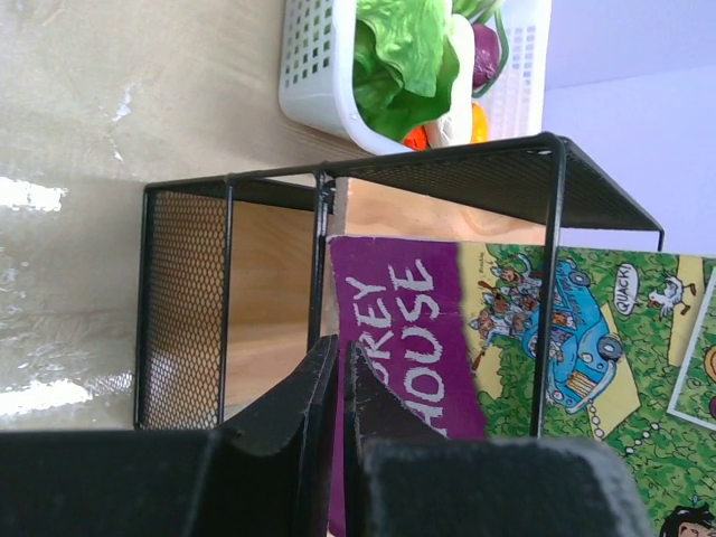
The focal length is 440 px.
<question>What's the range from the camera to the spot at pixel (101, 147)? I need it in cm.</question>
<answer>It's 25.1 cm away.</answer>
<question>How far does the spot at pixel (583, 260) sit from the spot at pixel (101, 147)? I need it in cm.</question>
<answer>It's about 26.0 cm.</answer>
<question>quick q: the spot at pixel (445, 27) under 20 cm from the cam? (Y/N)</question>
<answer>N</answer>
